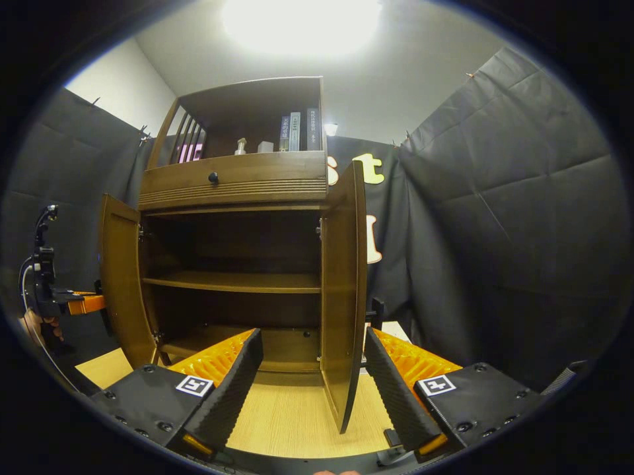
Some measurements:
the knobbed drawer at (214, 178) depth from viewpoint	0.455 meters.
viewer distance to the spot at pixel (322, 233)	0.463 meters.
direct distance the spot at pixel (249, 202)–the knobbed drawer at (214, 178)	0.118 meters.
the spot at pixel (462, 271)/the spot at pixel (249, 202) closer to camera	The spot at pixel (249, 202).
